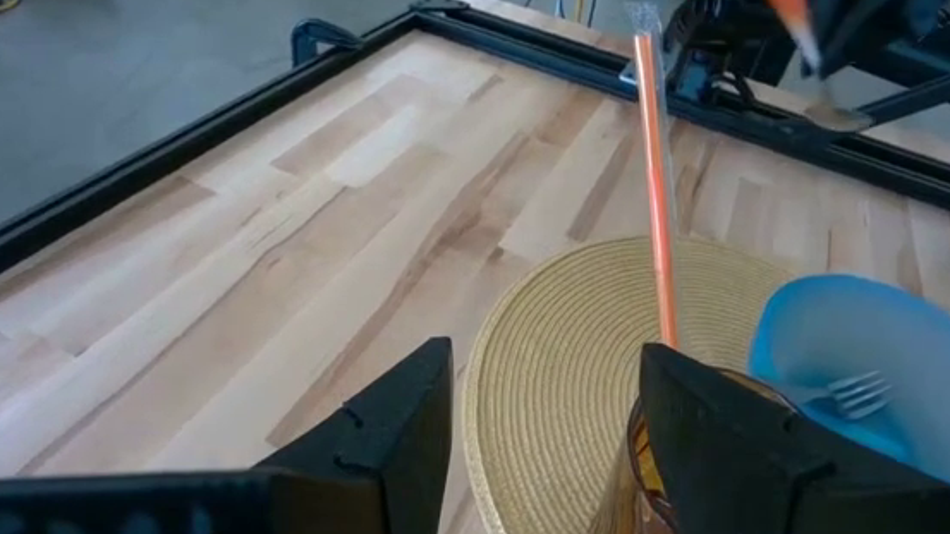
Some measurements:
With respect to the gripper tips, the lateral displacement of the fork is 238 millimeters right.
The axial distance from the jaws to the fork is 242 millimeters.
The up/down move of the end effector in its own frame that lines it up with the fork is 162 millimeters down.
